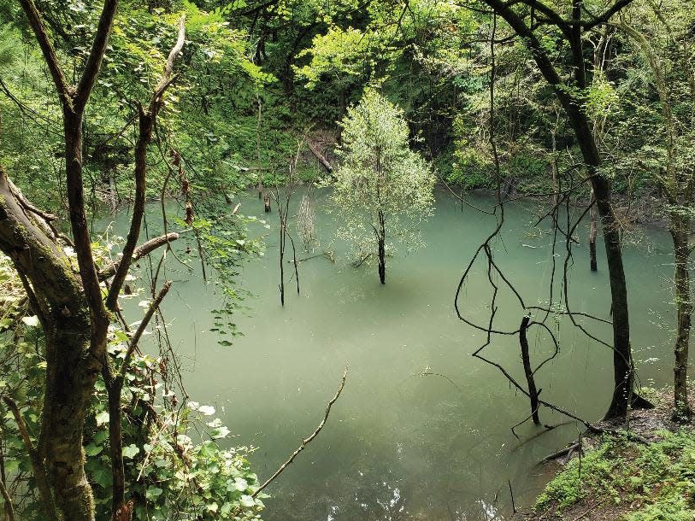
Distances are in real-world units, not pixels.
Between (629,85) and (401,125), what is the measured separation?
5.99 meters

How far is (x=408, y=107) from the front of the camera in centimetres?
1894

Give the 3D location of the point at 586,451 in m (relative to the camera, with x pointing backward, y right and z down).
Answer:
(-6.23, 3.39, 2.70)

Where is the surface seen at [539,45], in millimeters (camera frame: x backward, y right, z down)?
(-4465, 1939, -2158)

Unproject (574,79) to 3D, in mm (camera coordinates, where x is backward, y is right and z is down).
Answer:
(-5607, 2879, -2290)

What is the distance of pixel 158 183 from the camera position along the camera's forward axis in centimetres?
596

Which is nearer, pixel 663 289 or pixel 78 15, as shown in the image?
pixel 78 15

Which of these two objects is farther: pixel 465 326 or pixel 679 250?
pixel 465 326

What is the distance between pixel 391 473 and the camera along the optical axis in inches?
274

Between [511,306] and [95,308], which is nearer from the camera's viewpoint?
[95,308]

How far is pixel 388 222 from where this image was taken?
52.0ft

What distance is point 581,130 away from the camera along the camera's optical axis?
17.4 feet

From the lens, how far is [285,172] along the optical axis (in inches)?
811

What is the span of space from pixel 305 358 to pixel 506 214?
11.4 meters

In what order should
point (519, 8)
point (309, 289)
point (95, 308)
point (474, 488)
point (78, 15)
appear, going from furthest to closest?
point (309, 289)
point (474, 488)
point (519, 8)
point (78, 15)
point (95, 308)

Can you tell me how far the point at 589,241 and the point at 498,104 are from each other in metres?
4.85

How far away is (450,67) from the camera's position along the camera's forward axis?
1025 centimetres

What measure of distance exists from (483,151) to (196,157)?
910 centimetres

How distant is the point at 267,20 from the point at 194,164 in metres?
1.68

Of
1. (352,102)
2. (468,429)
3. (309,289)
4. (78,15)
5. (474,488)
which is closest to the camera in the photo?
(78,15)

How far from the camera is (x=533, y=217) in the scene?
48.8 feet

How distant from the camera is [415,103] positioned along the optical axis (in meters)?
19.6

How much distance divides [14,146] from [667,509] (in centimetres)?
978
